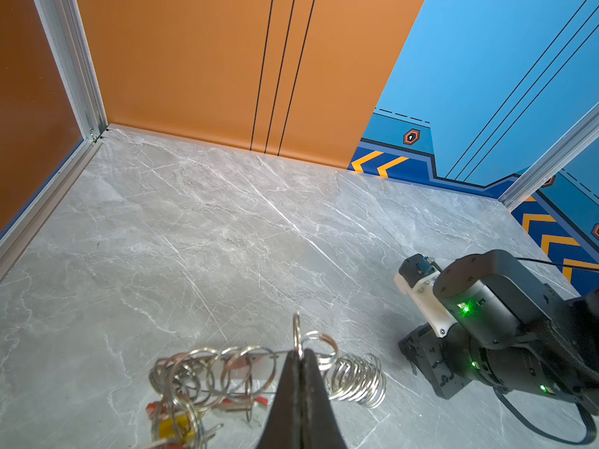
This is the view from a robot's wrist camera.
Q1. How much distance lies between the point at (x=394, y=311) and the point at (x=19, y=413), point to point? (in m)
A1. I get 0.476 m.

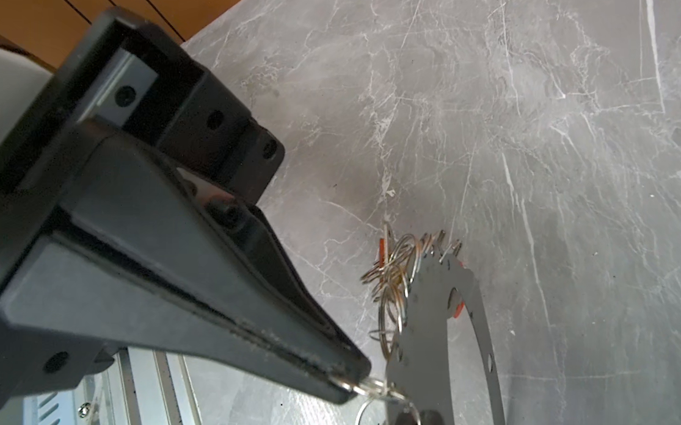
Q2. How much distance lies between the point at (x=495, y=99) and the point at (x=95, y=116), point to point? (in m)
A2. I get 0.283 m.

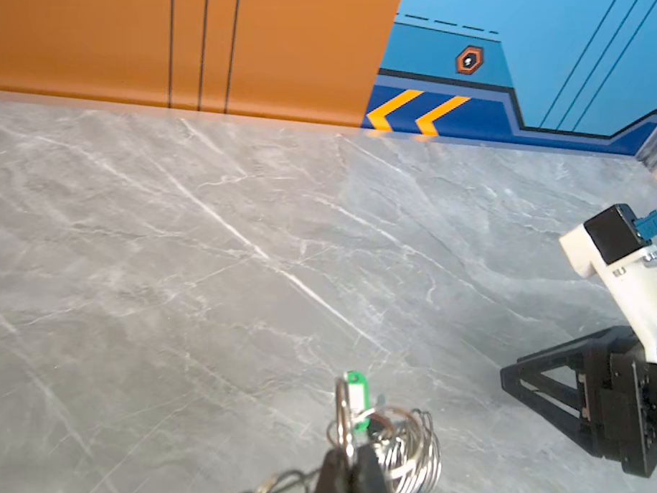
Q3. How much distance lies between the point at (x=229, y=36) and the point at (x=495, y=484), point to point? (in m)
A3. I get 0.533 m.

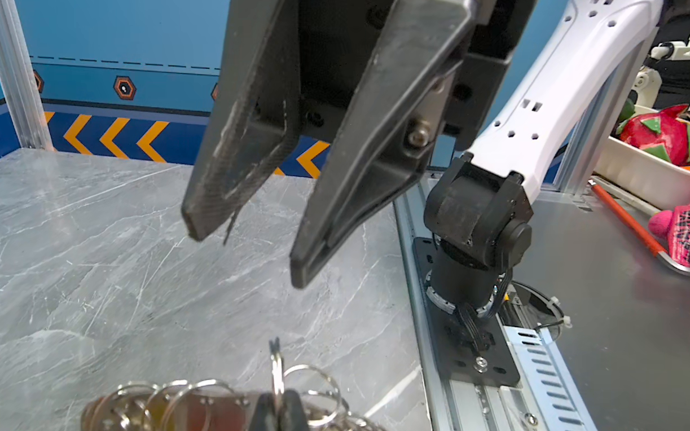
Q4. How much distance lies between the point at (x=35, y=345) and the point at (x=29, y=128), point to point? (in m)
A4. I get 0.562 m.

